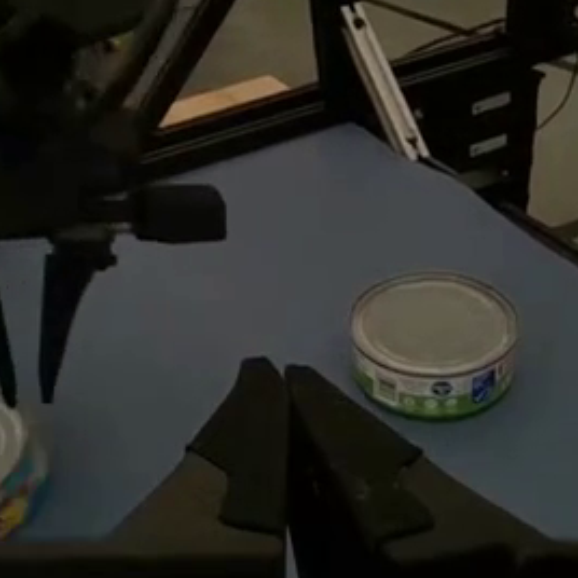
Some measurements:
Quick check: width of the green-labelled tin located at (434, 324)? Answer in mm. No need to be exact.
approx. 77 mm
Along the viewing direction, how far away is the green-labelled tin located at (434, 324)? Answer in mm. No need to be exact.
approx. 358 mm
